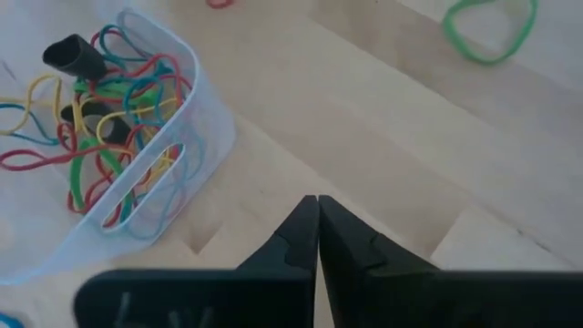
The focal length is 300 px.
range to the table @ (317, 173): 20.1 centimeters
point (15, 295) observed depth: 21.5 centimeters
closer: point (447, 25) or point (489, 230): point (489, 230)
